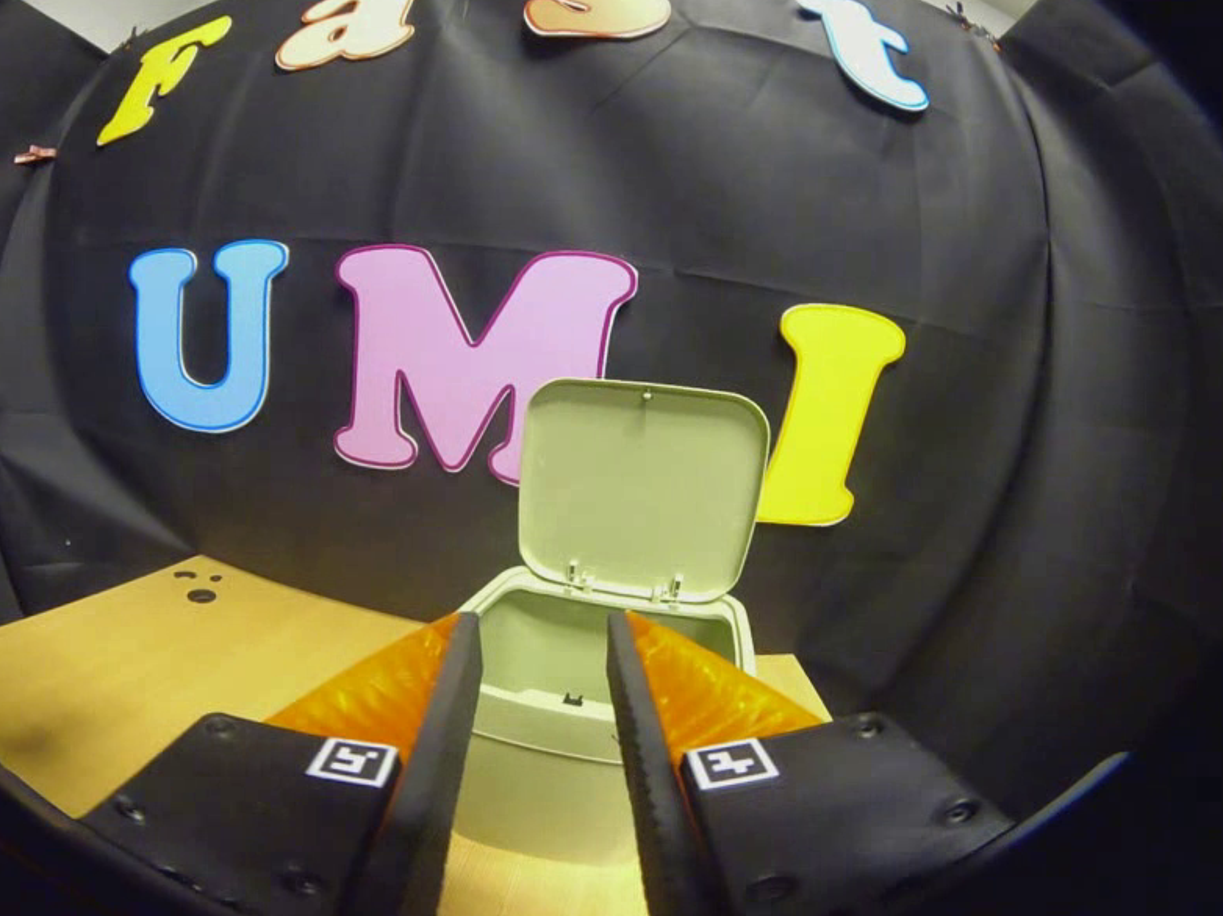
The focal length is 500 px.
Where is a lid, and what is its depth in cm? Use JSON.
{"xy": [646, 454], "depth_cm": 38.8}
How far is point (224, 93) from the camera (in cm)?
50.0
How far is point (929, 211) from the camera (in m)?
0.450
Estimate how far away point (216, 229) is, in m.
0.563
